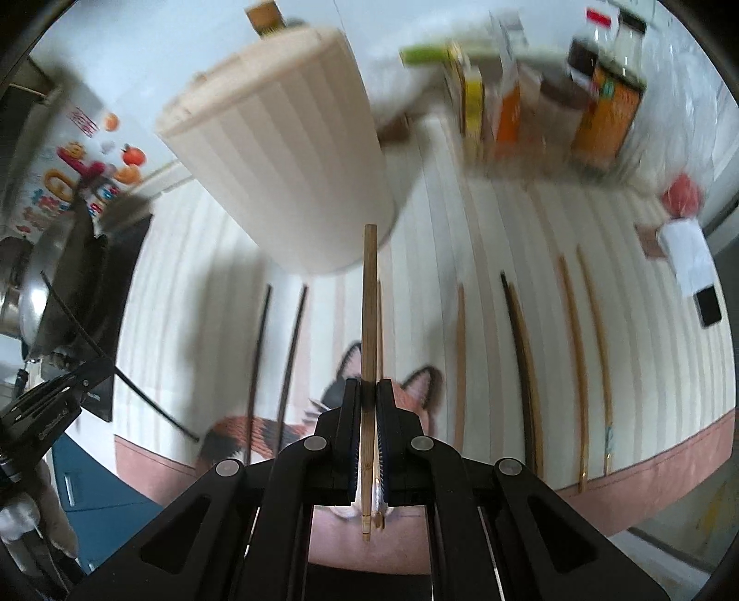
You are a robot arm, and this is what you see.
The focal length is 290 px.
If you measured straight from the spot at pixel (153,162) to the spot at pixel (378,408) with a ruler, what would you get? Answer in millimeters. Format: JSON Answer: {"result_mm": 597}
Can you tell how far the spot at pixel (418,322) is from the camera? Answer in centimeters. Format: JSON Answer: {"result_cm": 25.3}
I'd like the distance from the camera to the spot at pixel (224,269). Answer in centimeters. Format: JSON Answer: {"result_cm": 32.1}
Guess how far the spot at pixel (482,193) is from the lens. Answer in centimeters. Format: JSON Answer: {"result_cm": 27.9}
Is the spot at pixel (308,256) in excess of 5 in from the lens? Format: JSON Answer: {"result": true}
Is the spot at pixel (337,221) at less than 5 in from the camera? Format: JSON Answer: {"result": false}
